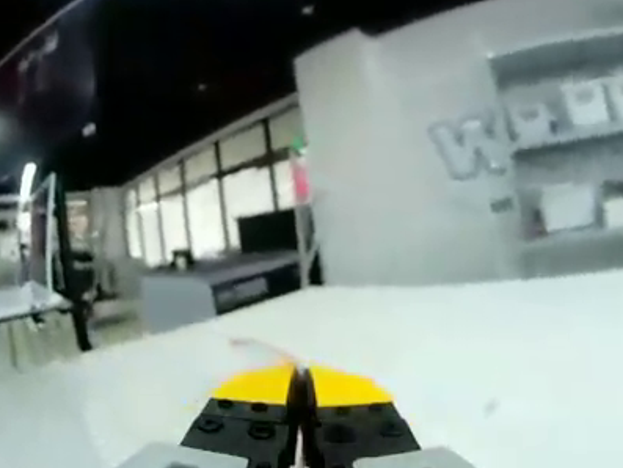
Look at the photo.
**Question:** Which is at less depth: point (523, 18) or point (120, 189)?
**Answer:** Point (523, 18).

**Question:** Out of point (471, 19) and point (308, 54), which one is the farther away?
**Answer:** Point (308, 54).

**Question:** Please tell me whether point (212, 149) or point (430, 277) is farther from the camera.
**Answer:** Point (212, 149).

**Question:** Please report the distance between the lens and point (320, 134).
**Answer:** Roughly 2.90 meters.

